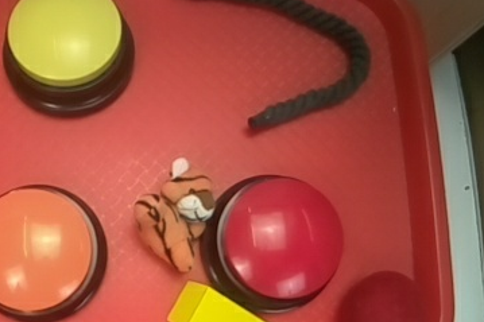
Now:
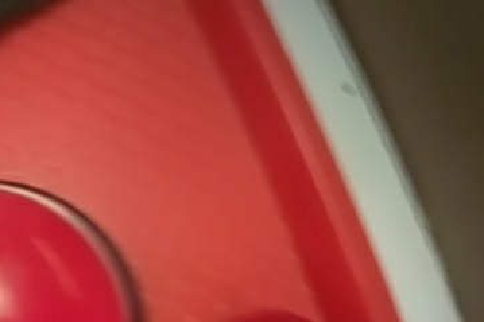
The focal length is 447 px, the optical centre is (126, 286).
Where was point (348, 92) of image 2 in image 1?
[467, 190]
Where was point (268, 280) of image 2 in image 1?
[395, 266]
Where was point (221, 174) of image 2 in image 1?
[389, 209]
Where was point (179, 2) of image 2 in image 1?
[395, 120]
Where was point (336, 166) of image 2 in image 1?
[445, 223]
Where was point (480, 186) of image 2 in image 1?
out of view
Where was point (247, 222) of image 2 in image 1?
[393, 236]
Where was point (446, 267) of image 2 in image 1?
out of view
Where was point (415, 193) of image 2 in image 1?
out of view
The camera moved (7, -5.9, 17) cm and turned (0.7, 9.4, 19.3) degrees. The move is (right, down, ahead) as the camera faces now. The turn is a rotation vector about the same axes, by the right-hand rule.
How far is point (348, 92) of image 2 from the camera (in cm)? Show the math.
Same point in image 1: (467, 190)
Lens distortion: too large to triangulate
Estimated depth ≈ 16.9 cm
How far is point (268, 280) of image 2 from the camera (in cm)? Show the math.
Same point in image 1: (395, 266)
Lens distortion: too large to triangulate
Estimated depth ≈ 14.7 cm
